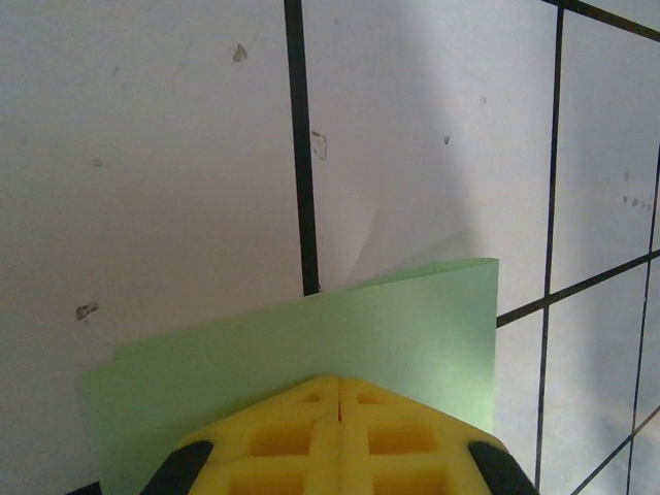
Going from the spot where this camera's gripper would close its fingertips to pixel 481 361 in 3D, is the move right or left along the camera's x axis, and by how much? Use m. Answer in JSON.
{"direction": "right", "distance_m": 0.045}

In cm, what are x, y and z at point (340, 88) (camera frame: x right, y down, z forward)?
(0.3, -3.4, 8.5)

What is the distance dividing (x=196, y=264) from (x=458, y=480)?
0.175ft

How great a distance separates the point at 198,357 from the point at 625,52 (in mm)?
190

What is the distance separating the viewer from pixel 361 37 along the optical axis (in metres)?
0.087

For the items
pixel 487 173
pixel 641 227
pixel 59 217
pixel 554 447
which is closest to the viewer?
pixel 59 217

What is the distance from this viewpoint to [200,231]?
0.072m

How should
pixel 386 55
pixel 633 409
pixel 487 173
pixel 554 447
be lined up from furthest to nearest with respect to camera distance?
pixel 633 409 → pixel 554 447 → pixel 487 173 → pixel 386 55

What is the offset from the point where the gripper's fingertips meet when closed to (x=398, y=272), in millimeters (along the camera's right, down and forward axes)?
(16, -28, 8)

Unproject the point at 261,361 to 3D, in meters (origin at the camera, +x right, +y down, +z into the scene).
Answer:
(-0.013, 0.023, 0.082)

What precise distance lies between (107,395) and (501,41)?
0.420 feet

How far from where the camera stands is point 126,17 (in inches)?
2.43

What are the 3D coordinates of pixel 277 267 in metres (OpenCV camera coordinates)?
(-0.010, 0.004, 0.082)

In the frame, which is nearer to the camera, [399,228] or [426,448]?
[426,448]

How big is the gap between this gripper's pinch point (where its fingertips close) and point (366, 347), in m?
0.014

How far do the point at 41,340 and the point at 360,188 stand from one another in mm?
65

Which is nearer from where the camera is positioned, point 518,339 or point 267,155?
point 267,155

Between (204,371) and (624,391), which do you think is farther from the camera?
(624,391)

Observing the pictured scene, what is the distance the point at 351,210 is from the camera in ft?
0.299

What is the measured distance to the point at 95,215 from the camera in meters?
0.063

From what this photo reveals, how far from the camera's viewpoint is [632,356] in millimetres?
207

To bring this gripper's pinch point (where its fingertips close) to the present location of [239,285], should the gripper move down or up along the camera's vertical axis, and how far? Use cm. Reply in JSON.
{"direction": "up", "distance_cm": 2.7}

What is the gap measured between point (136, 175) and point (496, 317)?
0.112 metres

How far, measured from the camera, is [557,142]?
0.138 m

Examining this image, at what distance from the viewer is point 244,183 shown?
0.249ft

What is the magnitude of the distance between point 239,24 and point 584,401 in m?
0.199

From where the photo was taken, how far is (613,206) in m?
0.170
